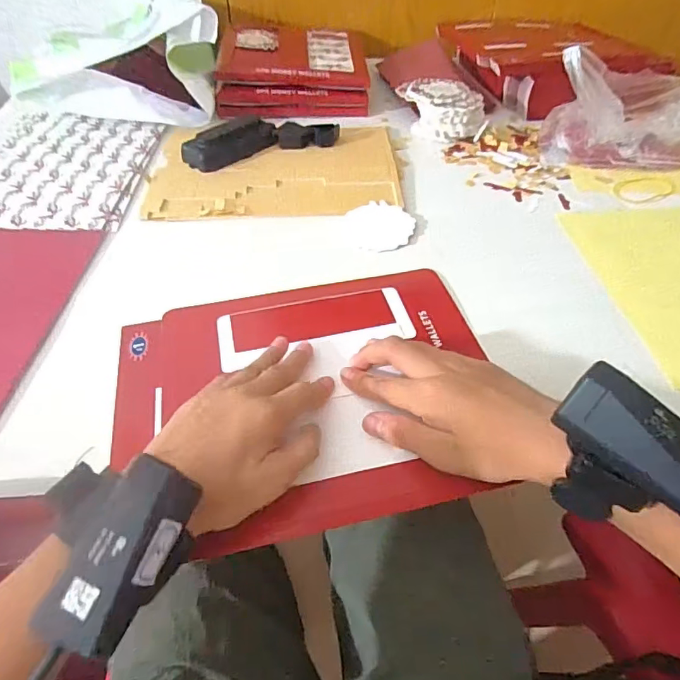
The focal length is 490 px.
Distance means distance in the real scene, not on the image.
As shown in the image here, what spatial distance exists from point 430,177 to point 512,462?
36.3cm

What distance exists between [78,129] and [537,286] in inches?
22.39

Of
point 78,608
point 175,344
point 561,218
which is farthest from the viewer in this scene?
point 561,218

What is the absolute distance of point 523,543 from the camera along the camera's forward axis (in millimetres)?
767

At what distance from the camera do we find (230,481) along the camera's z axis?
25.3cm

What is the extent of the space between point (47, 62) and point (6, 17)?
1.089ft

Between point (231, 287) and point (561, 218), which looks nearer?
point (231, 287)

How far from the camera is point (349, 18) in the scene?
79.2 cm

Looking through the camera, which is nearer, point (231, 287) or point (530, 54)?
point (231, 287)

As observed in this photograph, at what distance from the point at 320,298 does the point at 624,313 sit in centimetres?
24.2

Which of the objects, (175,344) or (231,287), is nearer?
(175,344)

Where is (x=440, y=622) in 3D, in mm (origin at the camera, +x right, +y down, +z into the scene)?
(68, 189, 332)

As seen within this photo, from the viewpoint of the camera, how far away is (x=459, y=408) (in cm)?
27.8

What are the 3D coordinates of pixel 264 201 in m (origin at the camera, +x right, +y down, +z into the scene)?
(-0.076, -0.140, 0.498)

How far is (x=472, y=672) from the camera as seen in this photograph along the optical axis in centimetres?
31.5

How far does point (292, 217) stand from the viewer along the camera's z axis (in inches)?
18.94

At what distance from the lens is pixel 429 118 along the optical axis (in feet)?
1.932

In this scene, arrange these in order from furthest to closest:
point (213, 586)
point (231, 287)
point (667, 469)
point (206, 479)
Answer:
point (231, 287) > point (213, 586) > point (206, 479) > point (667, 469)

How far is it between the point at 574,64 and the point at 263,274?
35.9cm

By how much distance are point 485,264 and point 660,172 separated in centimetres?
27.0

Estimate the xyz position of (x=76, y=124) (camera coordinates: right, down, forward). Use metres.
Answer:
(-0.328, -0.269, 0.617)

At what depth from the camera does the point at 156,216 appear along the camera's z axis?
0.485m

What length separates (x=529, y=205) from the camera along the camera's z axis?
0.502m
